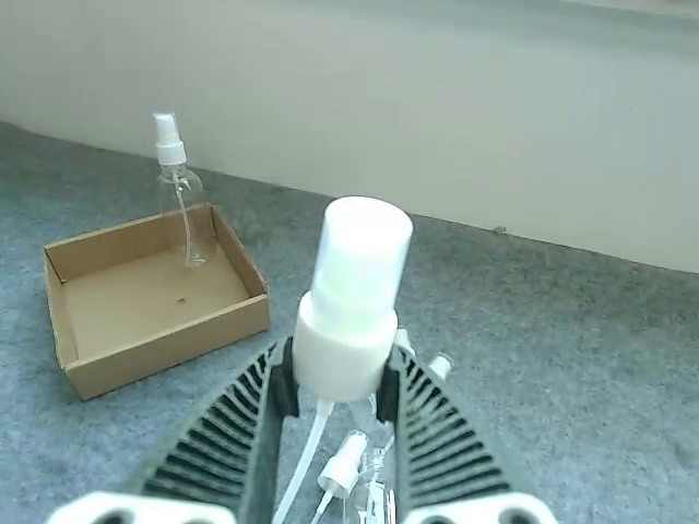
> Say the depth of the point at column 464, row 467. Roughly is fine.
Depth: 9 cm.
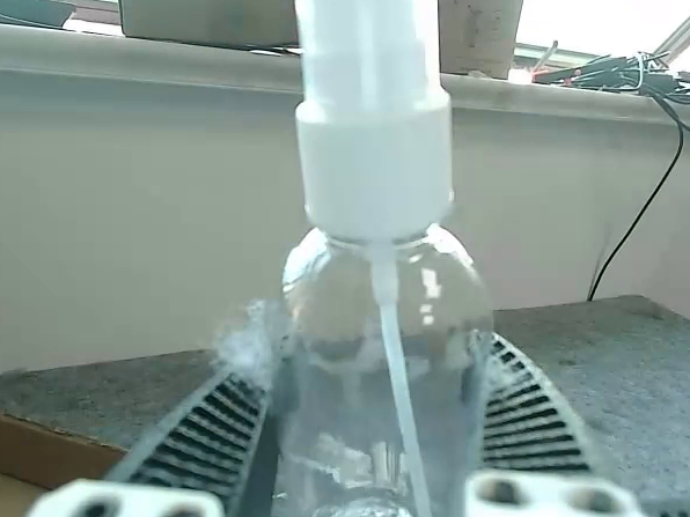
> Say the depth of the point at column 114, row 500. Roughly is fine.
Depth: 7 cm.
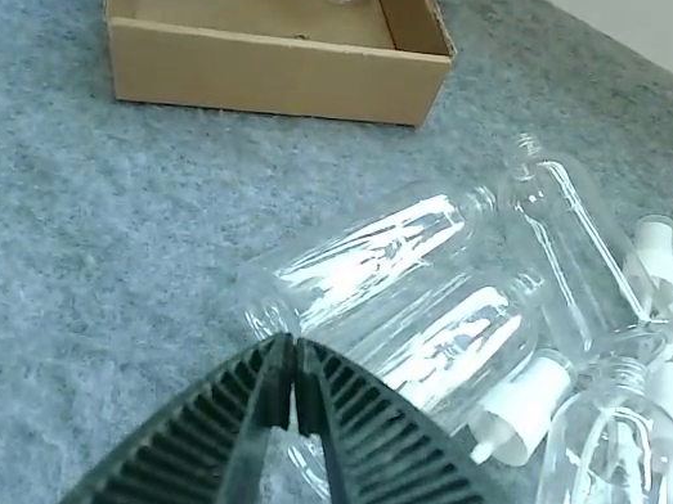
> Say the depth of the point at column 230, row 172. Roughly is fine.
Depth: 25 cm.
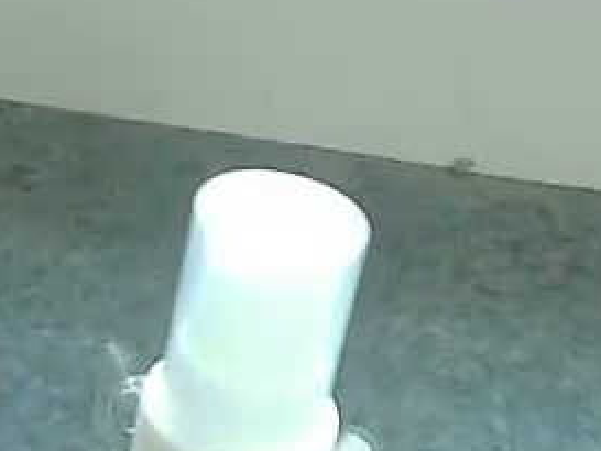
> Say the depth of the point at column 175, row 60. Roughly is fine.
Depth: 52 cm.
